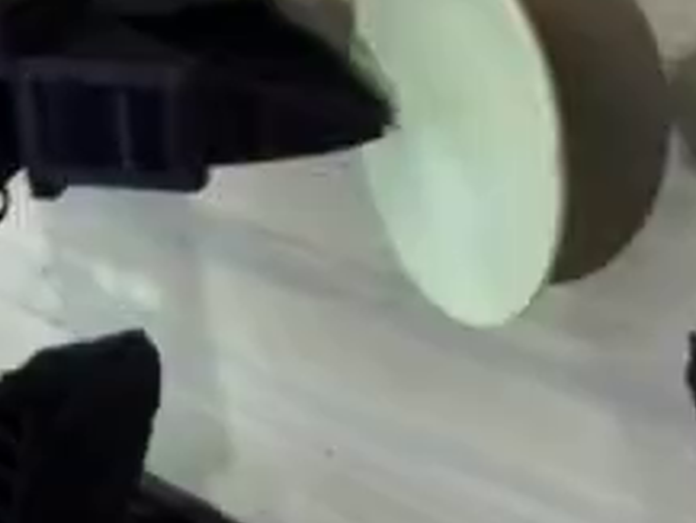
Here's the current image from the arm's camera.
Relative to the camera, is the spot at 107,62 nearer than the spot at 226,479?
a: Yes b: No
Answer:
a
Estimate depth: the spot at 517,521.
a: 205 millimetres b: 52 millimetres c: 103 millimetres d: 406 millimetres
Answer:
d
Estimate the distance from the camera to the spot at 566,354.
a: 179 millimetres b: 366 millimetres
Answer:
b
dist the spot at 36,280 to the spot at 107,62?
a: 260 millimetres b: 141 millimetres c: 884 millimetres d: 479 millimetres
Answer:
a
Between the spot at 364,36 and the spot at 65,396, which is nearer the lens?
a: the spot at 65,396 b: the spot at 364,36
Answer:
a
